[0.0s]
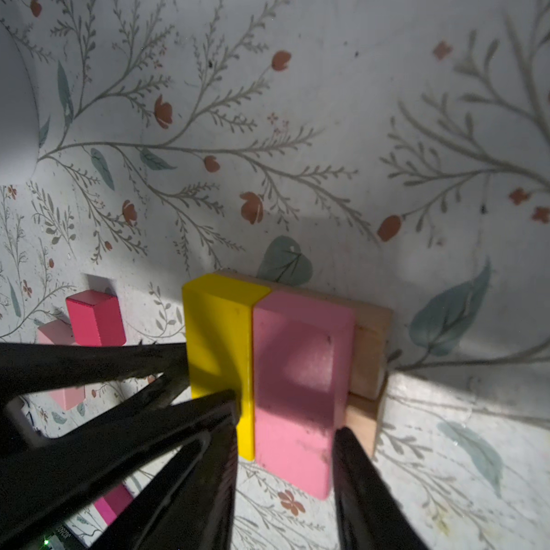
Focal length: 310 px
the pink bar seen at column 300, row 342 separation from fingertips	3.1 centimeters
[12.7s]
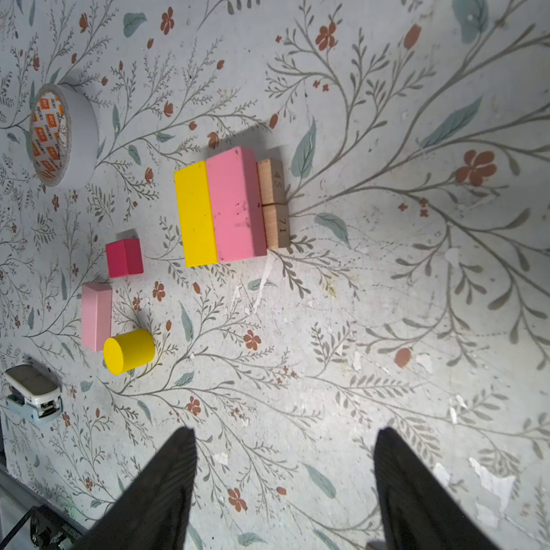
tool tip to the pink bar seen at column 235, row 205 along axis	11.5 centimeters
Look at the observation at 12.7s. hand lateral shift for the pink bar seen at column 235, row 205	Left 2.8 centimeters
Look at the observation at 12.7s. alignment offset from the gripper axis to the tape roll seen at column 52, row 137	Left 25.1 centimeters, up 5.5 centimeters
